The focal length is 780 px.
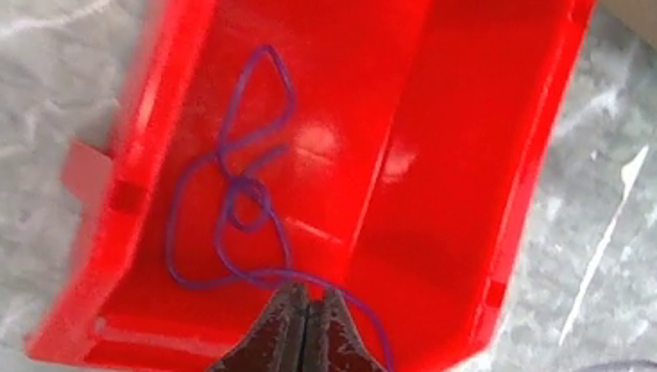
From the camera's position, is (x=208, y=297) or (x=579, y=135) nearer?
(x=208, y=297)

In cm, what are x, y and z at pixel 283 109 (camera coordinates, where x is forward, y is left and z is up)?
(27.5, 1.6, 2.7)

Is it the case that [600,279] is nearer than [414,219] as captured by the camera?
No

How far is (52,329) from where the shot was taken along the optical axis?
0.659ft

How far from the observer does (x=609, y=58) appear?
0.343 metres

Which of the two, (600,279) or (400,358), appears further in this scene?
(600,279)

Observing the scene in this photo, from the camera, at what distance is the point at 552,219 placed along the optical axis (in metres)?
0.340

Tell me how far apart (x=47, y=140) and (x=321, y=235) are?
0.101 m

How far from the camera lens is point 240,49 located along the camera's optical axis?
26.5cm

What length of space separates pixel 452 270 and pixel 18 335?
139 millimetres

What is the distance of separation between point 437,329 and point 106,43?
5.42 inches

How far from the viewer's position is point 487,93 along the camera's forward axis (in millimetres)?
251

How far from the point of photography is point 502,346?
0.338 metres

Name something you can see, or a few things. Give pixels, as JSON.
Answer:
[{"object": "looped purple wire", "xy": [237, 197]}]

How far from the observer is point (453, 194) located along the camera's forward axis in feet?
0.825

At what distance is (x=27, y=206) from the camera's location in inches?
9.57

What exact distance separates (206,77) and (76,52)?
4.2cm

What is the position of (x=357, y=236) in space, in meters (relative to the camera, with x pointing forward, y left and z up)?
(0.293, -0.011, -0.019)
